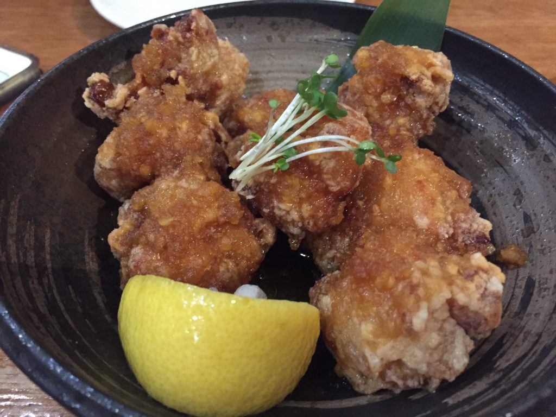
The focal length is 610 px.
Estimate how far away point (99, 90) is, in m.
0.25
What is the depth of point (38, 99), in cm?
24.3
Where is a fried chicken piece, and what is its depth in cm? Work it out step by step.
Position in the image: (406, 311)
Edges: (323, 332), (501, 288)
Size in the image = sqrt((501 - 323)^2 + (332 - 288)^2) = 183 px
Actual size: about 5.8 cm
Depth = focal length * actual size / size in the image = 610 * 5.8 / 183 = 19.3 cm
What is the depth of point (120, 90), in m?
0.25
